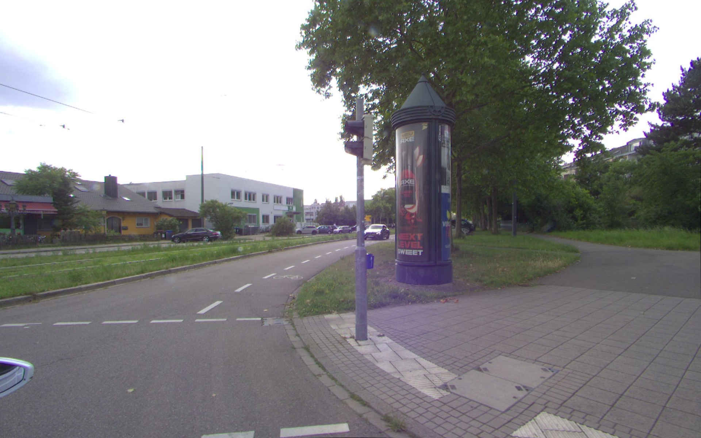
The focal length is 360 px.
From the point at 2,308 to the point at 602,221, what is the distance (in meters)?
39.8

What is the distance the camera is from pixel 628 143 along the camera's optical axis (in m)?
76.0

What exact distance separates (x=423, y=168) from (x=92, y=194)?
155 ft

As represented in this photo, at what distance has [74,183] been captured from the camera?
3624 cm

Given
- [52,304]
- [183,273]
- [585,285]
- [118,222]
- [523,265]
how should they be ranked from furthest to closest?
[118,222] > [523,265] > [183,273] > [585,285] > [52,304]

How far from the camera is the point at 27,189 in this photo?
107ft

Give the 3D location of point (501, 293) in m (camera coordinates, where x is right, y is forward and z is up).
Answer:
(3.61, 8.58, -1.57)

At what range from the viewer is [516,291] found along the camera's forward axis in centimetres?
888

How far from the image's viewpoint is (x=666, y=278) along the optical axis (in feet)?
33.5

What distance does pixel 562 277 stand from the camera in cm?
1087

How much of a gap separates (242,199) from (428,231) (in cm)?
5583

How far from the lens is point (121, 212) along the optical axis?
43122 millimetres

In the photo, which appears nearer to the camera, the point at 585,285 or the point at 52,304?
the point at 52,304

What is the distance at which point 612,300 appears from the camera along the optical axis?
753cm

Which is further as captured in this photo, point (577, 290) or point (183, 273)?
point (183, 273)

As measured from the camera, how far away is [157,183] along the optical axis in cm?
5934

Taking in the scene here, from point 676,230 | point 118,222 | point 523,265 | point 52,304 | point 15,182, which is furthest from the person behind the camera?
point 118,222

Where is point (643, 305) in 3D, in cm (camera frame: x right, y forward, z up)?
(567, 695, -149)

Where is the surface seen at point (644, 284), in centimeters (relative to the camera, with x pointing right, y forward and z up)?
(760, 927, -147)

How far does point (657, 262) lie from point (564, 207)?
29.4 m

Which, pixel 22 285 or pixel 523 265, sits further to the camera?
pixel 523 265

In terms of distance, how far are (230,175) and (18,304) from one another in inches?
2106

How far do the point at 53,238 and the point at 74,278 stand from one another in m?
31.0
